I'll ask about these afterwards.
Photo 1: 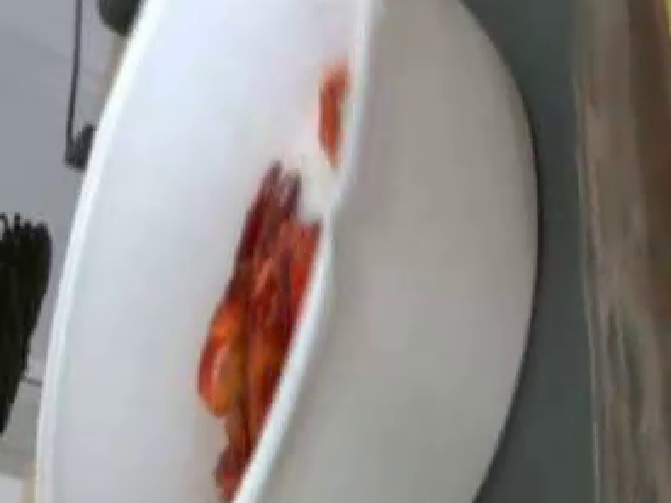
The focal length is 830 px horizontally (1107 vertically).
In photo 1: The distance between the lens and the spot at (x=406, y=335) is 0.219 m.
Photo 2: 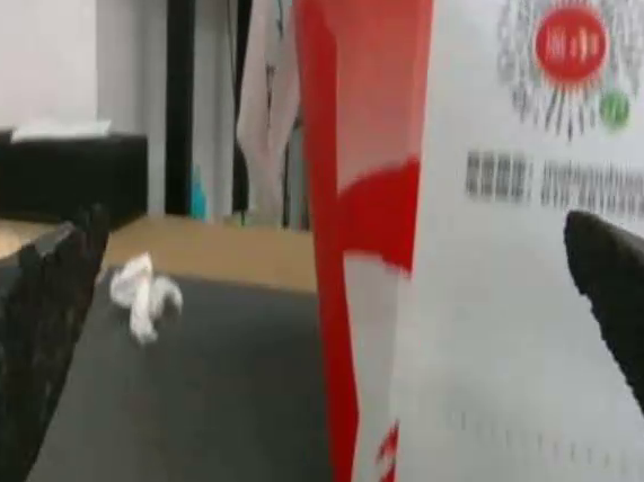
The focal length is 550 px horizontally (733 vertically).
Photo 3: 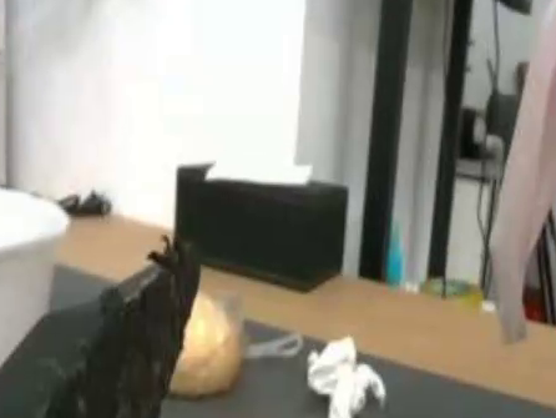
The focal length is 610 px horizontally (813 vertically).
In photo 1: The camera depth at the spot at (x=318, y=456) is 0.204 m.
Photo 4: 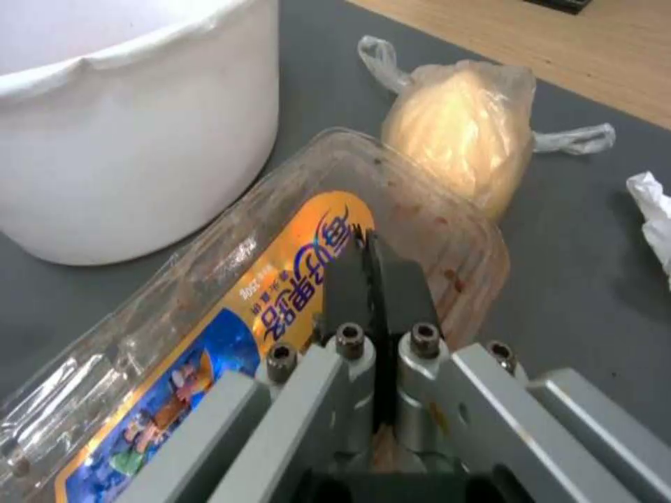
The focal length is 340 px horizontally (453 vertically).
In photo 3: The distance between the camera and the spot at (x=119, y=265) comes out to 0.837 m.
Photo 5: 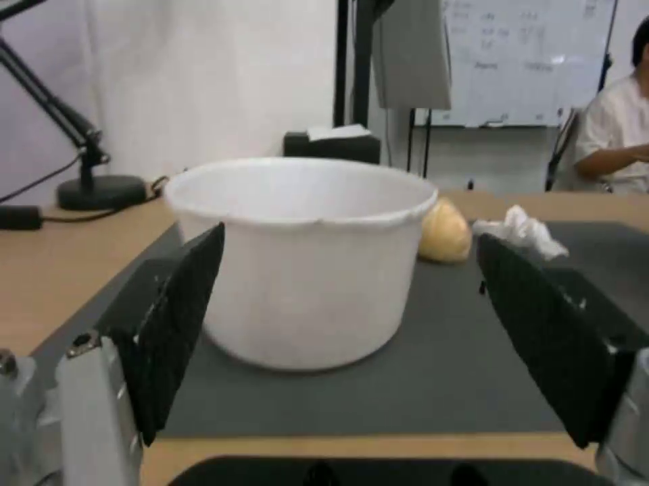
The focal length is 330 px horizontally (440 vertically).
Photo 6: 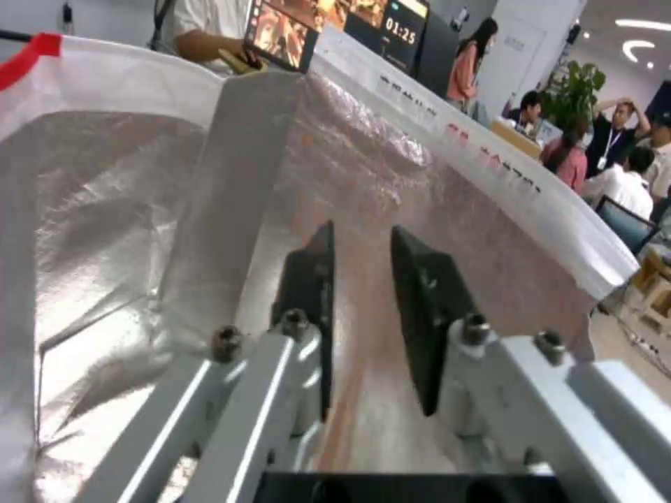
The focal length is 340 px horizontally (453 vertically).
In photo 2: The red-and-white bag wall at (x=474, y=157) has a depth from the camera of 0.197 m.
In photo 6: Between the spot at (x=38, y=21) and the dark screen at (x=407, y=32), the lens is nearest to the dark screen at (x=407, y=32).
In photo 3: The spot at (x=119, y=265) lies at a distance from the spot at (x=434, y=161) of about 0.919 m.
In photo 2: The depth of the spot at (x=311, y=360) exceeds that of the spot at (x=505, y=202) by 0.292 m.
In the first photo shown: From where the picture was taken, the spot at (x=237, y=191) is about 0.401 m away.
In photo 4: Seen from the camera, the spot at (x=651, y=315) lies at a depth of 0.162 m.
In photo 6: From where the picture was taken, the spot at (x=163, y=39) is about 1.637 m away.
